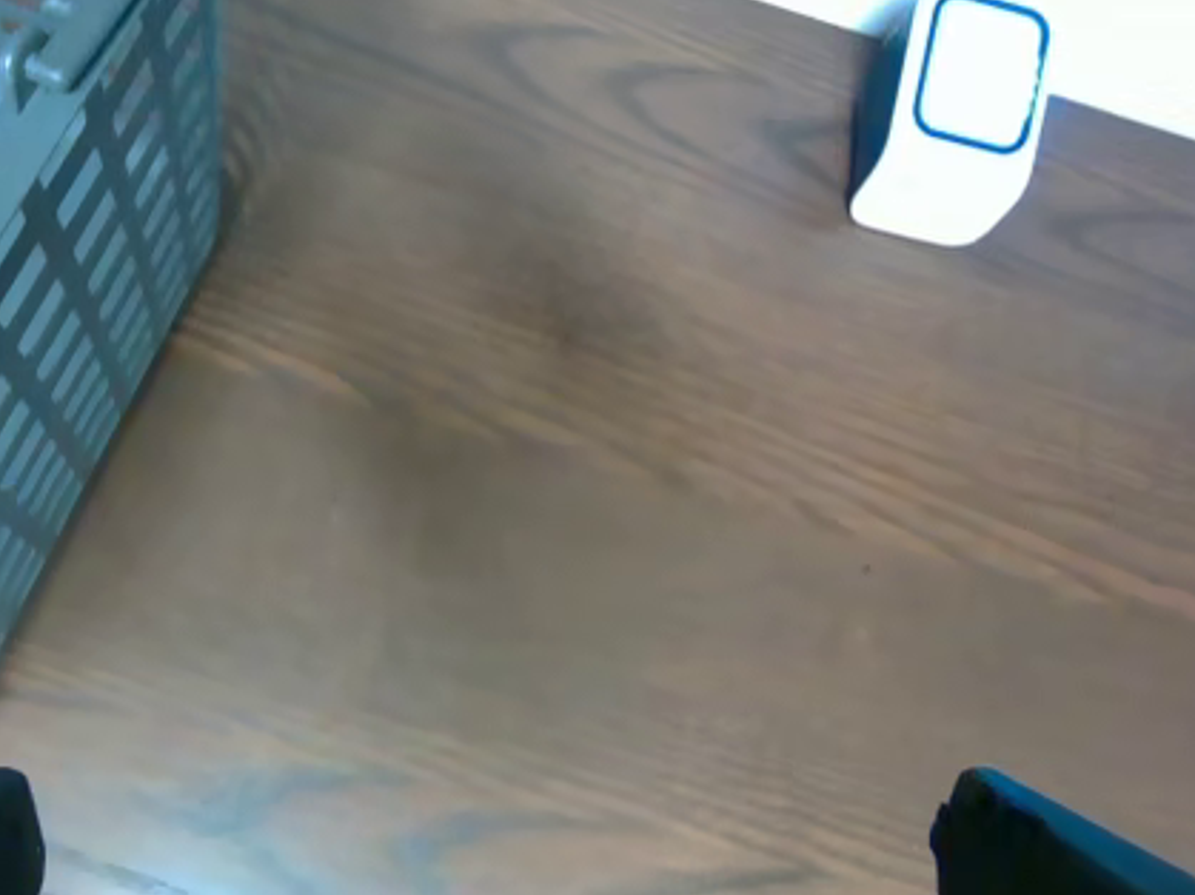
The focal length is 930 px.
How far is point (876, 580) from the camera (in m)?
0.523
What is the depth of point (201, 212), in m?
0.438
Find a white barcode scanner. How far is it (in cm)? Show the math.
Position in the image: (959, 95)
Endpoints: (863, 96), (1038, 134)
Span in the image = √((1038 - 863)² + (134 - 96)²) = 179 px
True span ≈ 10.3 cm
Depth = focal length · true span / span in the image = 930 · 10.3 / 179 = 53.5 cm
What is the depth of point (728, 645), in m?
0.501
